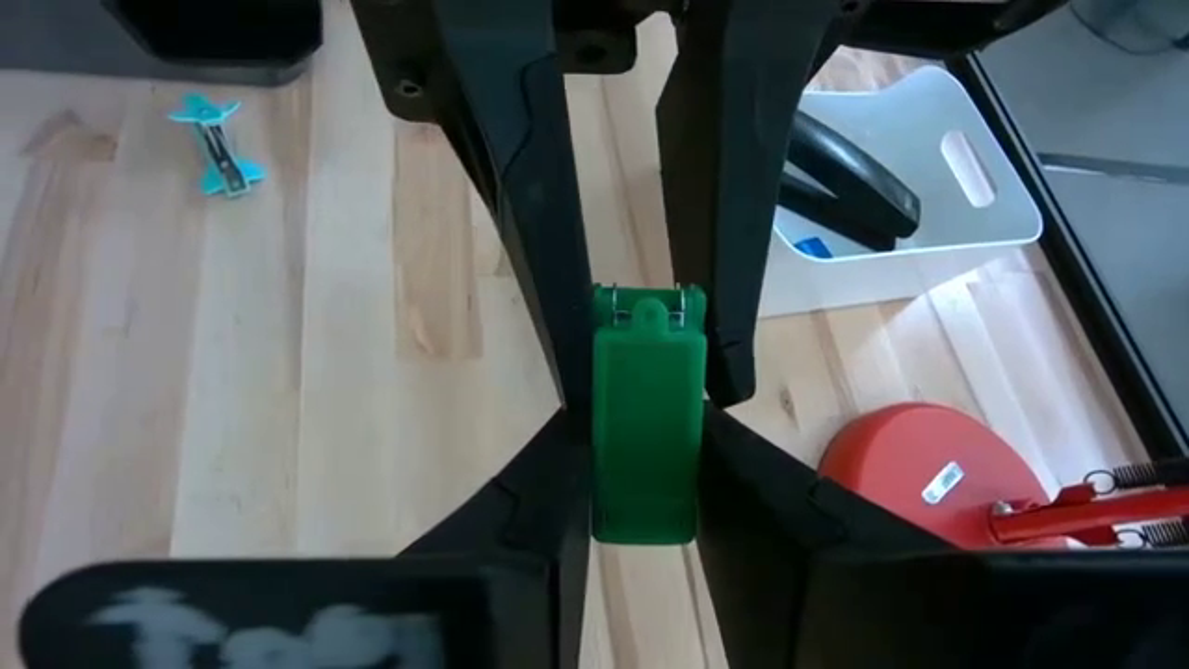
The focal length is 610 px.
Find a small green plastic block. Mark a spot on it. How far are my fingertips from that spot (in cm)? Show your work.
Where the fingertips would meet: at (649, 434), depth ≈ 10.9 cm
Small green plastic block: at (651, 337), depth ≈ 8.9 cm
Ahead = object depth − fingertip depth = 8.9 − 10.9 = -2.0 cm
Right of the fingertips ≈ -0.2 cm
Down from the fingertips ≈ -1.8 cm
Total distance = √(ahead² + right² + down²) = √((-2.0)² + (-0.2)² + (-1.8)²) = 2.7 cm
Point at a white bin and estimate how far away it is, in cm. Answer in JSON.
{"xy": [901, 119], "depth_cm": 41.1}
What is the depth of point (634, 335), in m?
0.089
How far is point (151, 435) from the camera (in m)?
0.258
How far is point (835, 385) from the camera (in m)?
0.368
